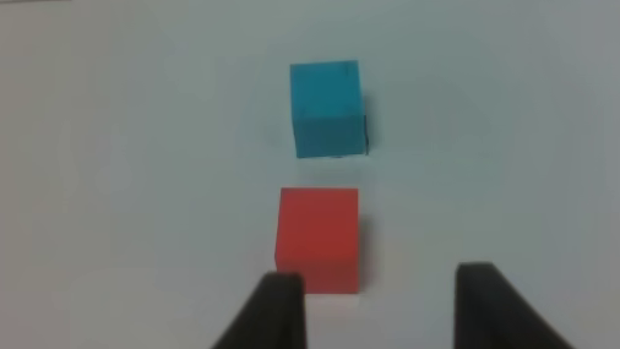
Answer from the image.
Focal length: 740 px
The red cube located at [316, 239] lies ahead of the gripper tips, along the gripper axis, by 21.7 centimetres.
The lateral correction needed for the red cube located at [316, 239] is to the left.
